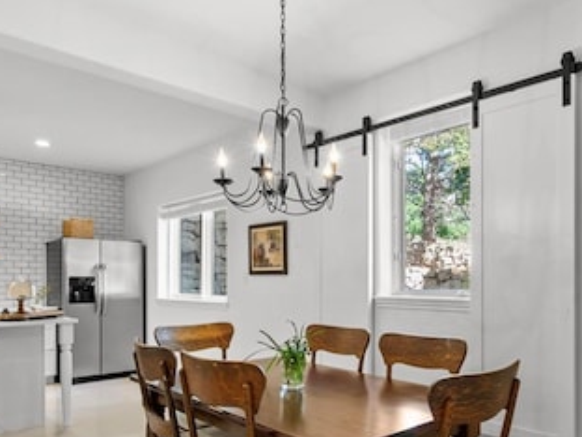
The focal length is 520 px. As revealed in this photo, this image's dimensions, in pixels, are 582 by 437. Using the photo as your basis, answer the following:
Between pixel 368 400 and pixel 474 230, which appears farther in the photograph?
pixel 474 230

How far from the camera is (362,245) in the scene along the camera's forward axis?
3.78 meters

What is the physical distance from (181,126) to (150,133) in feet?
1.49

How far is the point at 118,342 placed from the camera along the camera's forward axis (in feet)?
21.8

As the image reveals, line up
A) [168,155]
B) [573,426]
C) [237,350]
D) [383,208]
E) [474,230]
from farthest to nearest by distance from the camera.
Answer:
[168,155], [237,350], [383,208], [474,230], [573,426]

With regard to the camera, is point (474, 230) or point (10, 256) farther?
point (10, 256)

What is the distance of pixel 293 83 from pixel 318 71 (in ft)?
0.87

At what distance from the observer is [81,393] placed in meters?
5.79

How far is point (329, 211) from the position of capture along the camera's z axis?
13.4 ft

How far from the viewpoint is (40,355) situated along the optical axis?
4.55 metres

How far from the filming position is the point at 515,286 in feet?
9.33

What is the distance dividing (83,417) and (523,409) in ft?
12.4

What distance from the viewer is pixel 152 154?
254 inches

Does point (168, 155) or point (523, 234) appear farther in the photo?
point (168, 155)

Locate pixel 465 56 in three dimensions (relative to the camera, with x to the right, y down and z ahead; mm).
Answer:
(1112, -1004, 3291)

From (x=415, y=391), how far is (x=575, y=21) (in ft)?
6.97

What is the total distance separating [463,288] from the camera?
3.32m

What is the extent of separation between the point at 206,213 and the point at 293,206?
1916mm

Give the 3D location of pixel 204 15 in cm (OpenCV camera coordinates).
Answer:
(-47, -114, 323)

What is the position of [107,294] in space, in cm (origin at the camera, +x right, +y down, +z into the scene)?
(-217, 95, 665)

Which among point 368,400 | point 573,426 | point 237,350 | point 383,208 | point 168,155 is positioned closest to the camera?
point 368,400

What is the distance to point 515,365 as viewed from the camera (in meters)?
1.64

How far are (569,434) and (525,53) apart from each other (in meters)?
2.14
